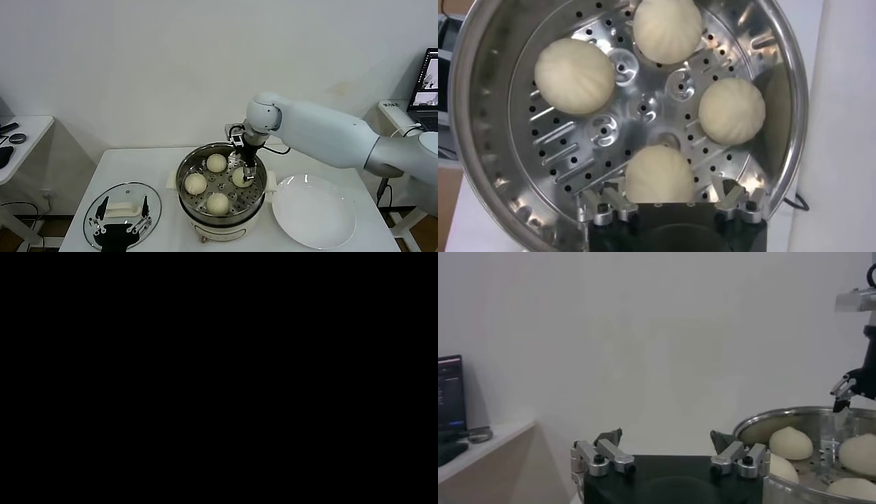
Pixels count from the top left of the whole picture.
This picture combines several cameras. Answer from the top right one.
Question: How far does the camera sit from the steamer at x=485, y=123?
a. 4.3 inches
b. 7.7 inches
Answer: b. 7.7 inches

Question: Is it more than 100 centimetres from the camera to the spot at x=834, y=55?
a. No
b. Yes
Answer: a. No

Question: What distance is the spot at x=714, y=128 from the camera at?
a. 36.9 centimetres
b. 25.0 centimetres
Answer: b. 25.0 centimetres

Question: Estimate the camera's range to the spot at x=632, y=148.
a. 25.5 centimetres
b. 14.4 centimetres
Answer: a. 25.5 centimetres

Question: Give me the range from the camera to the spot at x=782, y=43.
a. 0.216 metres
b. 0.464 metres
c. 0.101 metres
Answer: a. 0.216 metres

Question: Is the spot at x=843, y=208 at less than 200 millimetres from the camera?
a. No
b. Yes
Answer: a. No

